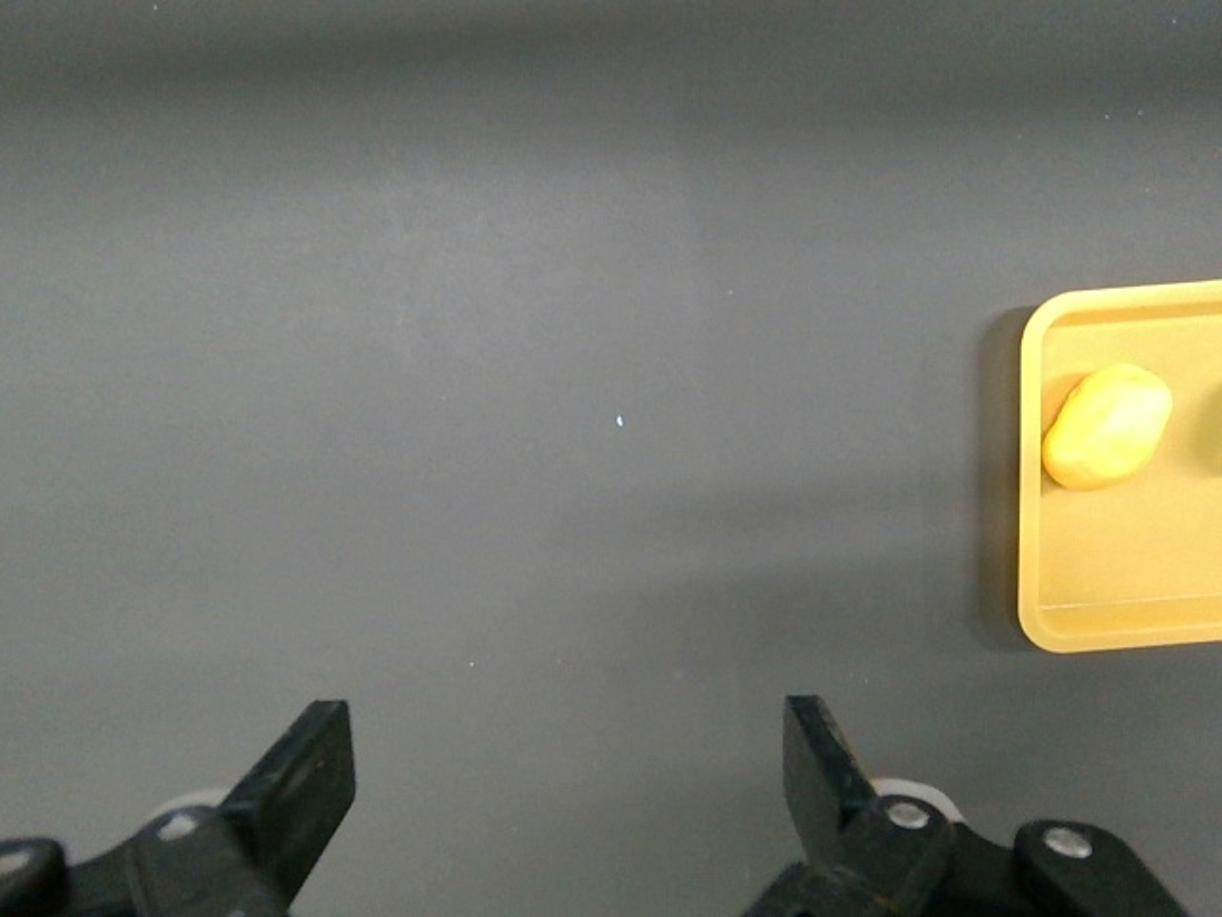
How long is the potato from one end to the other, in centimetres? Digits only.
9.2

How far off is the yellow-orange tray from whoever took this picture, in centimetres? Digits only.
55.9

